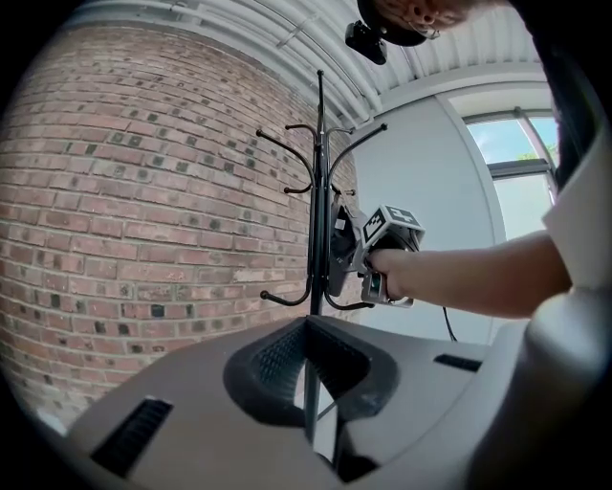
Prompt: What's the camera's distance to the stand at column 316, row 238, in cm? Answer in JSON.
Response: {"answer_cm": 37.1}

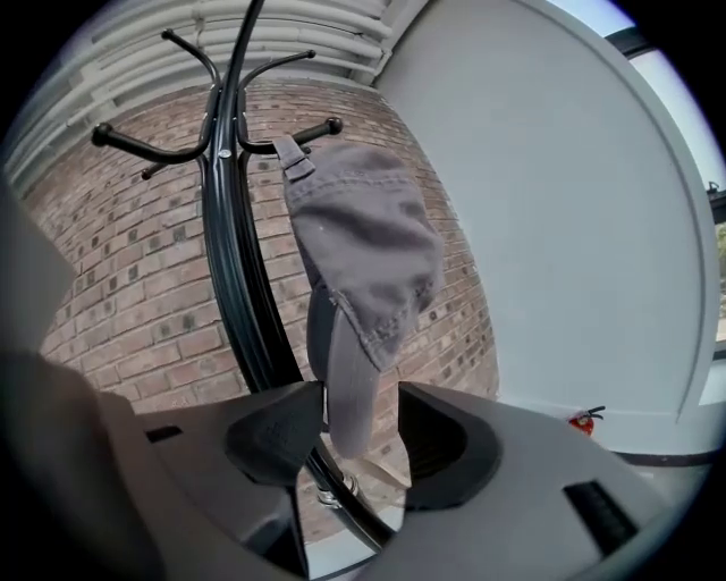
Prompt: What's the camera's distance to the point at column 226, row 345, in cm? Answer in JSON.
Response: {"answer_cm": 34.1}

